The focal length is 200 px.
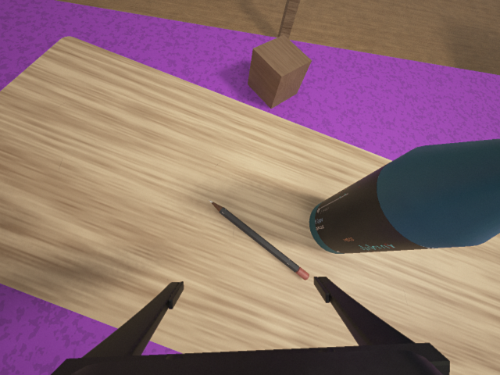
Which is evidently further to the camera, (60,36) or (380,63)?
(380,63)

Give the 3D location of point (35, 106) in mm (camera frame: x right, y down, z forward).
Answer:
(-251, -96, 233)

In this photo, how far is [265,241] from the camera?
8.19 inches

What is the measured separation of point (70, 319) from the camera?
17.1 cm

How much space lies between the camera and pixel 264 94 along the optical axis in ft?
0.896

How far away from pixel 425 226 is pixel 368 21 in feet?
7.117

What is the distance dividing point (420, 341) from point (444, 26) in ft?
8.633

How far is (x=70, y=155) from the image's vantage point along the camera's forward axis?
21.9 cm

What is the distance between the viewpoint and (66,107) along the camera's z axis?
0.238 m

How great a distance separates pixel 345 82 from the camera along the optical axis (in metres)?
0.321

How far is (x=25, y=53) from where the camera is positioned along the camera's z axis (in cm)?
25.7

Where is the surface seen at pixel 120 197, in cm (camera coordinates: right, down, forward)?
(-13.7, 1.0, 21.1)

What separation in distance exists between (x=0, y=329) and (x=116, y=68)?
0.973ft

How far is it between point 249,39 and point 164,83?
0.532ft

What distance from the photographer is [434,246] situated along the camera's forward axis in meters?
0.116

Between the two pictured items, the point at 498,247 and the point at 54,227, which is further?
the point at 498,247
